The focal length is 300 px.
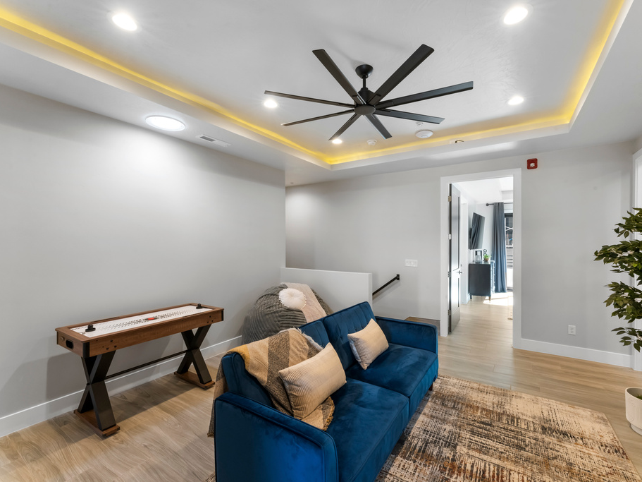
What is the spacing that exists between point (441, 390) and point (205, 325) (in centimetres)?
236

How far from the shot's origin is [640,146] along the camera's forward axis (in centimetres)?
295

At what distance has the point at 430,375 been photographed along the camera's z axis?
245cm

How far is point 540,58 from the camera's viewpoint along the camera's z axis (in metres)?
2.11

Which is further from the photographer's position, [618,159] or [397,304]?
[397,304]

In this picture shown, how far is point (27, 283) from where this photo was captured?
8.05ft

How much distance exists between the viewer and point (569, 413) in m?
2.32

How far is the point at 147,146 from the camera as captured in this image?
320 cm

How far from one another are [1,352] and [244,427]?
2.19 metres

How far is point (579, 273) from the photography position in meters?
3.44

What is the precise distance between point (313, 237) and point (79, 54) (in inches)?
163

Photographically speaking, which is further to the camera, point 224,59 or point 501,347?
point 501,347

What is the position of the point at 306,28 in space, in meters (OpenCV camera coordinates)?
(-0.08, -1.37, 1.93)

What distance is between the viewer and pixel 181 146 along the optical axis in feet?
11.5

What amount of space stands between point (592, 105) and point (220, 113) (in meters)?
3.42

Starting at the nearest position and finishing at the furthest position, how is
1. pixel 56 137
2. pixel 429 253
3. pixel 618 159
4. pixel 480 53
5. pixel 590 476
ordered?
pixel 590 476
pixel 480 53
pixel 56 137
pixel 618 159
pixel 429 253

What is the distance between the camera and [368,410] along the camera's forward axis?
1725 mm

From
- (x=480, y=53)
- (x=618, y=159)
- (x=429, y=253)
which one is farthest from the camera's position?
(x=429, y=253)

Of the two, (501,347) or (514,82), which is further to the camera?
(501,347)

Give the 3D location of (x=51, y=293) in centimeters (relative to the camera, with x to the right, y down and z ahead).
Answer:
(-220, 43, 256)

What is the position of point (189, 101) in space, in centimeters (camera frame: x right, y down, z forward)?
(-125, -133, 292)

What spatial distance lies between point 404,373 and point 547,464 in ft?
3.21

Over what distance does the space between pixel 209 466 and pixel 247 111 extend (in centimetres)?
305
